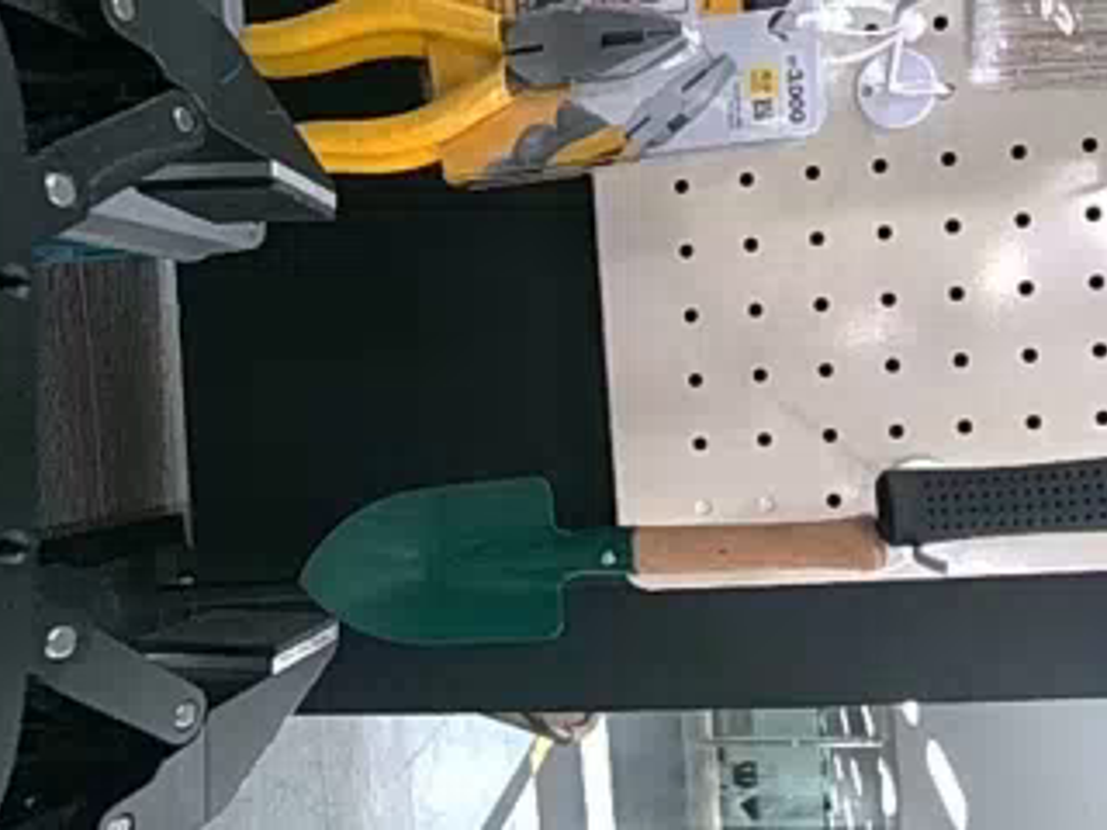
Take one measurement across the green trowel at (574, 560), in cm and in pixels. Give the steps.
True size ≈ 20.7 cm
Opposite edges: (309, 560), (880, 560)
Size in pixels = 880 − 309 = 571 px
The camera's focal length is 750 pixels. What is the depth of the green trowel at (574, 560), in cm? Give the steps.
Depth = focal length × true size / size in pixels = 750 × 20.7 / 571 = 27.2 cm
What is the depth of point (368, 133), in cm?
26.7
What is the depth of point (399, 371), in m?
0.391
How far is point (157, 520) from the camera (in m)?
0.408
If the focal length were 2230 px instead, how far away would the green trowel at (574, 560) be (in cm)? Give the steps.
Depth = focal length × true size / size in pixels = 2230 × 20.7 / 571 = 80.8 cm
